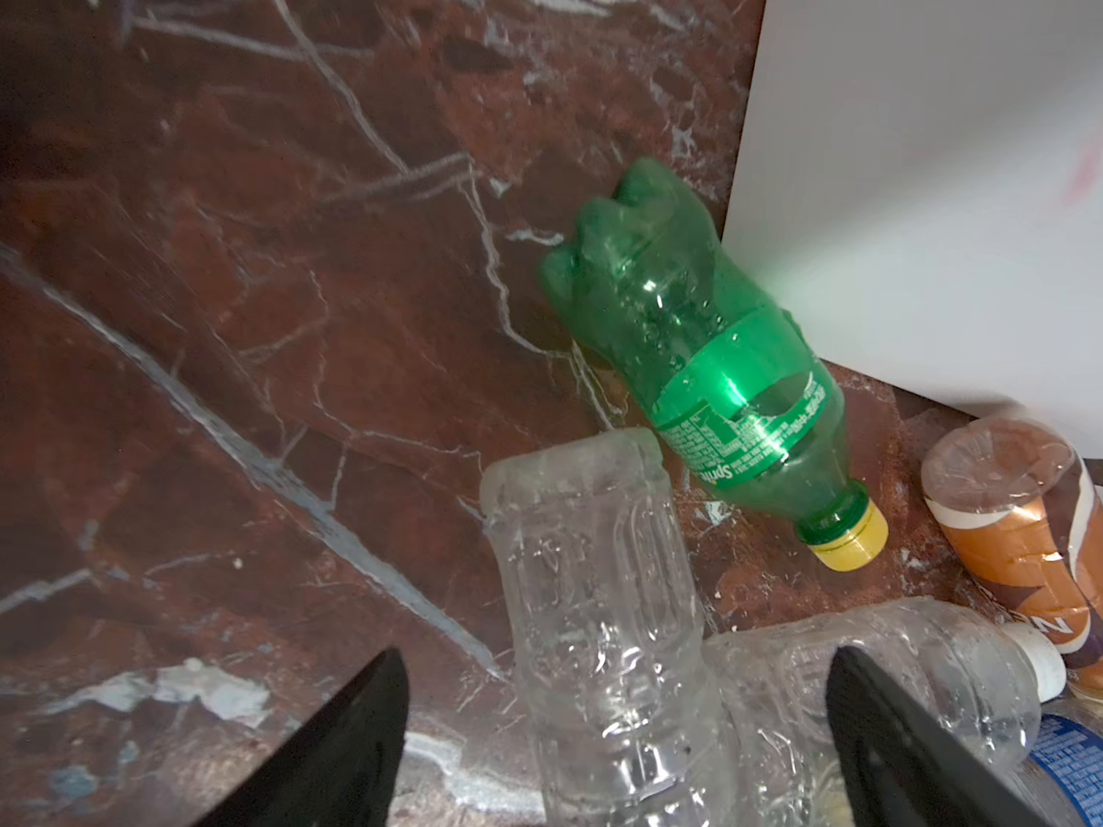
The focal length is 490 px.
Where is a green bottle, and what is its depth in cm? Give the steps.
Location: (710, 366)
Edge pixels: (585, 204), (865, 562)
Apparent size = sqrt((865 - 585)**2 + (562 - 204)**2) = 454 px
Physical size ~ 15.7 cm
Distance = focal length * physical size / apparent size = 490 * 15.7 / 454 = 16.9 cm
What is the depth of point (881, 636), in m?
0.18
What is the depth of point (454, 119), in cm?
19.6
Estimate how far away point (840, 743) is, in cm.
9.0
